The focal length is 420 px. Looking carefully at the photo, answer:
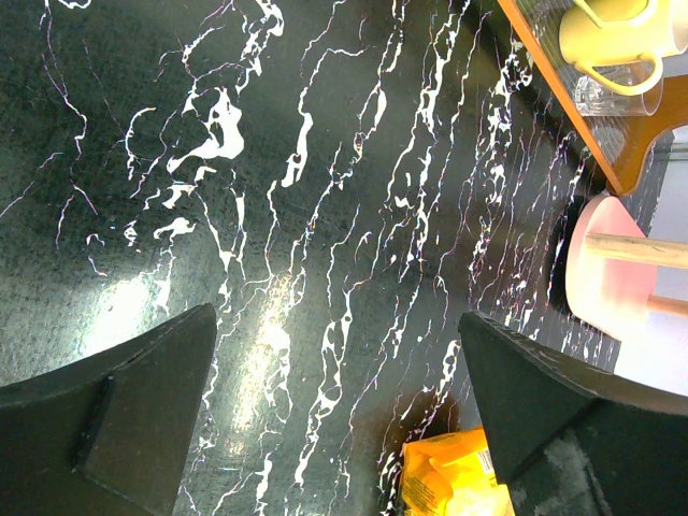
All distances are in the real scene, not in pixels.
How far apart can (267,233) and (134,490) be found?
7.81 inches

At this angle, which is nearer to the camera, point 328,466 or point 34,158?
point 34,158

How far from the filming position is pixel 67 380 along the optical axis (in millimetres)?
78

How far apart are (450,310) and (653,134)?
17.90 inches

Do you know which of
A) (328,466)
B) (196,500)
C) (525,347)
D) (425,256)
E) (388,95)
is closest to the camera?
(525,347)

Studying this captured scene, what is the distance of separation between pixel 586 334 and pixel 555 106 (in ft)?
1.252

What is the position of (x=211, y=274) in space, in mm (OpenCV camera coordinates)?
(-82, 8, 255)

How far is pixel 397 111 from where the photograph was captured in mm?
333

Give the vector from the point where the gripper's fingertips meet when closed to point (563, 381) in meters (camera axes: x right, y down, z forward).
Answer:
(0.047, 0.005, -0.063)

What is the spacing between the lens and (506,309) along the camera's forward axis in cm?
49.4

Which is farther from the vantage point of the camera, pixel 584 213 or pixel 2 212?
pixel 584 213

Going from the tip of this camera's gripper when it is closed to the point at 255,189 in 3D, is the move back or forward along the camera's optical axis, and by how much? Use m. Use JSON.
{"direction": "forward", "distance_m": 0.116}

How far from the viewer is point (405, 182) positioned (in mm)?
352

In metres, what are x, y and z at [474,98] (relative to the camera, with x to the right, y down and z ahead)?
(0.122, -0.155, 0.395)

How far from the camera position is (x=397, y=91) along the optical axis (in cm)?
33.0

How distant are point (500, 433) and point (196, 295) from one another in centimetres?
19.1

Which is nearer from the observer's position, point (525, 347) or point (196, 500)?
point (525, 347)

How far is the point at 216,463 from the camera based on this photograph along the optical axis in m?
0.277

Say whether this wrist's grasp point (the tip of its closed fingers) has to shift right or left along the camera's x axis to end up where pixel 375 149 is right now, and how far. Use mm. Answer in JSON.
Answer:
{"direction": "right", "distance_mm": 25}

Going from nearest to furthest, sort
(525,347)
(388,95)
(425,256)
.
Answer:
(525,347), (388,95), (425,256)

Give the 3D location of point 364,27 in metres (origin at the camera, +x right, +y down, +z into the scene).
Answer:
(0.014, -0.169, 0.300)

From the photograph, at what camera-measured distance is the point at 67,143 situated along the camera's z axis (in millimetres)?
198

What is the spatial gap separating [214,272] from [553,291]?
0.483 metres

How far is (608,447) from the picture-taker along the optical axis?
2.80 inches

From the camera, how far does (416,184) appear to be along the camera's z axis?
1.181 ft

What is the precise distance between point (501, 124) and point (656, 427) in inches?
16.52

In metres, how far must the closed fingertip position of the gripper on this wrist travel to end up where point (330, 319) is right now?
0.174
